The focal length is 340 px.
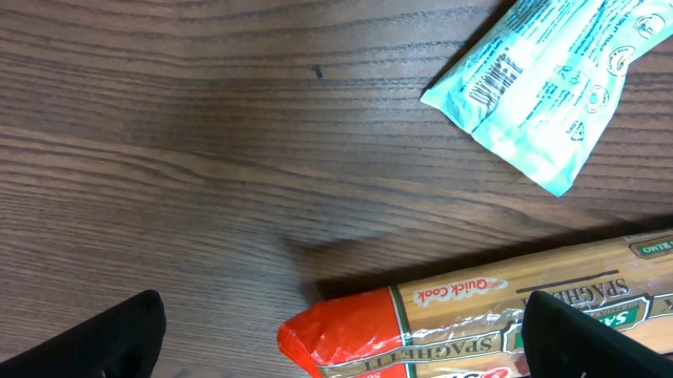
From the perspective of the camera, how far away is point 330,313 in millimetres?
191

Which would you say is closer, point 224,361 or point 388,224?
point 388,224

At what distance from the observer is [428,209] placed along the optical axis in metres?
0.206

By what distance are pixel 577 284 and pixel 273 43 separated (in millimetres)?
205

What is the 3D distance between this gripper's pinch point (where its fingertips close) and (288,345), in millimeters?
101

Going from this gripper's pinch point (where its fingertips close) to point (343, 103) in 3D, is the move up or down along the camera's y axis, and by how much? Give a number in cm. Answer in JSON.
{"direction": "up", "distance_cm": 8.1}

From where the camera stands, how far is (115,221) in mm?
210

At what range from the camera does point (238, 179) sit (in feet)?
0.659

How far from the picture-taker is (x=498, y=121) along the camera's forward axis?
167 mm

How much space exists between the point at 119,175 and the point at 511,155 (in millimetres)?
220

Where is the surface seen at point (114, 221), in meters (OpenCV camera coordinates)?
(-0.139, 0.019, 0.210)

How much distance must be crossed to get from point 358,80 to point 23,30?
0.176 metres

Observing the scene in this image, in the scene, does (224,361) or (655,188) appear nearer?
(655,188)

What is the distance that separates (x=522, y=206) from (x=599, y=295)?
0.195 ft

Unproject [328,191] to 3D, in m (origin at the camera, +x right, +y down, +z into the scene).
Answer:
(-0.005, 0.001, 0.203)

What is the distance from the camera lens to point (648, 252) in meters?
0.182

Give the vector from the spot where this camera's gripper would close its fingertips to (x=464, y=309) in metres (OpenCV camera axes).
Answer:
(0.069, 0.030, 0.087)

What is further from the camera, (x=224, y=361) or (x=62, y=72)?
(x=224, y=361)

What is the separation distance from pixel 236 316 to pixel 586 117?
0.234 meters

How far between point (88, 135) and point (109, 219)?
2.06 inches

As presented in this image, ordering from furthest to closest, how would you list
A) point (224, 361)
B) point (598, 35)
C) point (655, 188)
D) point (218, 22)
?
1. point (224, 361)
2. point (655, 188)
3. point (218, 22)
4. point (598, 35)

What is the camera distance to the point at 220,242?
0.214 meters

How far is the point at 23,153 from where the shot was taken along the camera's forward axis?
197 millimetres

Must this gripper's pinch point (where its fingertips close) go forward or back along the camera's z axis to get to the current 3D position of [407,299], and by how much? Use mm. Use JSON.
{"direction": "forward", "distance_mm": 92}

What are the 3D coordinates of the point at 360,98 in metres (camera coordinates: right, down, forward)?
(0.012, -0.050, 0.186)

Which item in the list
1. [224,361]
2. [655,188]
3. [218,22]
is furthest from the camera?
[224,361]

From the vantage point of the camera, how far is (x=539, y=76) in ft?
0.511
